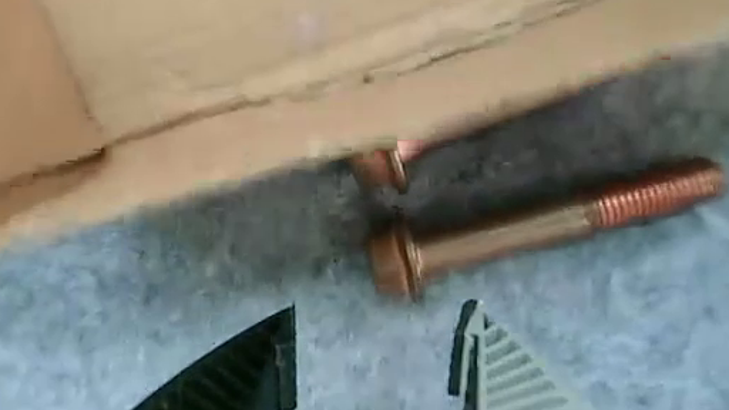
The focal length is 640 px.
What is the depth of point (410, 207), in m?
0.131
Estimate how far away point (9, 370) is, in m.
0.145
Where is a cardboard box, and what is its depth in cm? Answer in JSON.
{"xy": [96, 56], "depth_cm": 12.6}
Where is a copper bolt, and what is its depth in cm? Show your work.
Position in the image: (406, 262)
Endpoints: (374, 270), (713, 162)
Apparent size = √((713 - 374)² + (270 - 162)²) = 356 px
Actual size ≈ 6.7 cm
Depth = focal length · actual size / apparent size = 640 · 6.7 / 356 = 12.0 cm
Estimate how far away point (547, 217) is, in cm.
12.4
